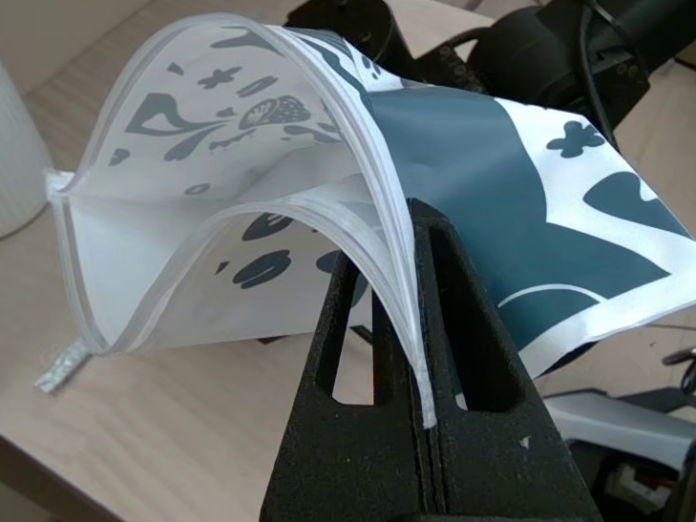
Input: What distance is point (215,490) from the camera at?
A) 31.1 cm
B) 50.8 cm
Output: A) 31.1 cm
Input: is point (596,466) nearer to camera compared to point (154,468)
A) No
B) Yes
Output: A) No
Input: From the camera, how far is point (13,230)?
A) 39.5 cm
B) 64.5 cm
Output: A) 39.5 cm
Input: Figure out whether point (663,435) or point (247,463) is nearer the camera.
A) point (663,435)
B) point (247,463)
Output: B) point (247,463)
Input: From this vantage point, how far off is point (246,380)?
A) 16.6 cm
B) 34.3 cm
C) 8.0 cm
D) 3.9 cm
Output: B) 34.3 cm
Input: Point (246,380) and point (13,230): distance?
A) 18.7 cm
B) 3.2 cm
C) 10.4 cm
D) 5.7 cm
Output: A) 18.7 cm
